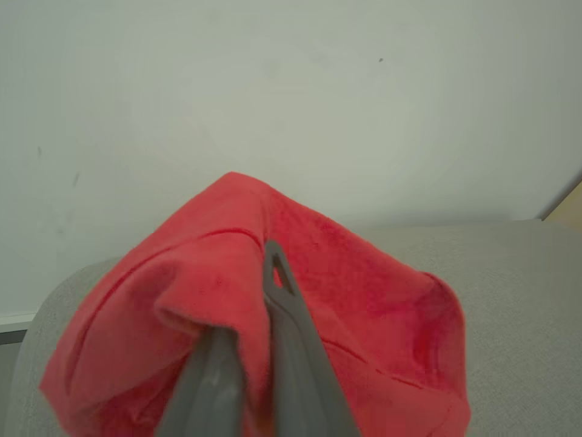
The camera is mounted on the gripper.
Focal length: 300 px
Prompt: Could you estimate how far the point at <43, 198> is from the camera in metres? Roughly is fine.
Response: 0.34 meters

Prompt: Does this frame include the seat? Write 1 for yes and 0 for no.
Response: 1

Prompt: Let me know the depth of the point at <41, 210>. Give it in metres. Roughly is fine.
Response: 0.35 meters

